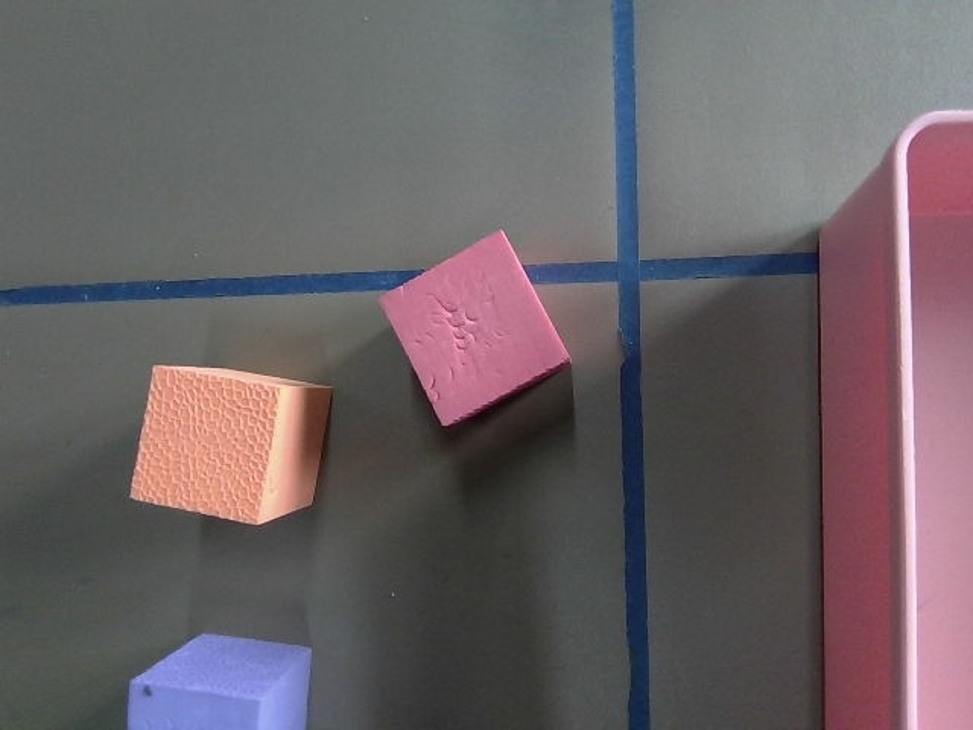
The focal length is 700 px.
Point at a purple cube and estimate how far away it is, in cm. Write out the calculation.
Location: (228, 683)
Endpoints: (131, 682), (309, 682)
Apparent size = 309 - 131 = 178 px
True size ~ 8.2 cm
Depth = focal length * true size / apparent size = 700 * 8.2 / 178 = 32.2 cm
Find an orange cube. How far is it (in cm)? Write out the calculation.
Location: (231, 441)
Endpoints: (142, 429), (320, 460)
Apparent size = sqrt((320 - 142)**2 + (460 - 429)**2) = 181 px
True size ~ 8.3 cm
Depth = focal length * true size / apparent size = 700 * 8.3 / 181 = 32.1 cm
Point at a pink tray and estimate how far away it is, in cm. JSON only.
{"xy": [897, 247], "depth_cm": 23.1}
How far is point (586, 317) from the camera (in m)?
0.344
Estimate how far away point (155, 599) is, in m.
0.369
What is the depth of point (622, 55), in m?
0.346
